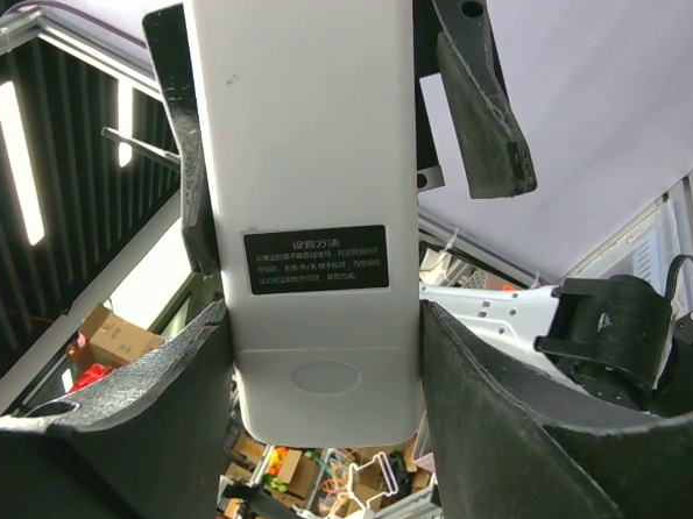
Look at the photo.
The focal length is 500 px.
camera to the point at (162, 495) distance pls
No need to be exact. Say it as you would aloud. Eighty millimetres
What is the depth value of the point at (317, 153)? No need to be exact. Say it as you would aloud. One hundred twenty-four millimetres
Tell me if the point at (51, 388) is farther away than the point at (396, 115). Yep
